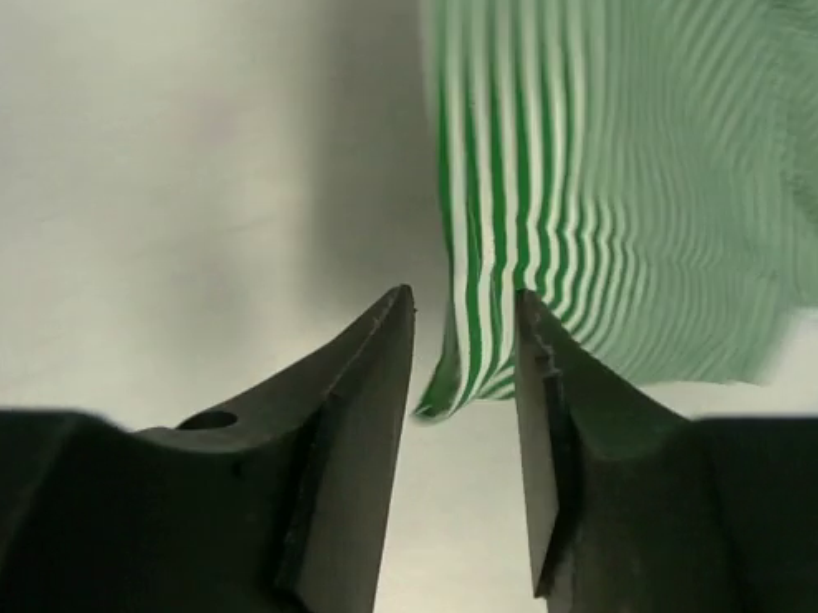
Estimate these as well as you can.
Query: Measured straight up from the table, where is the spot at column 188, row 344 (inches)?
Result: 0 in.
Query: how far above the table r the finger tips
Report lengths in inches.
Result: 9 in.
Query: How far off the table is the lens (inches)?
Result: 15 in.
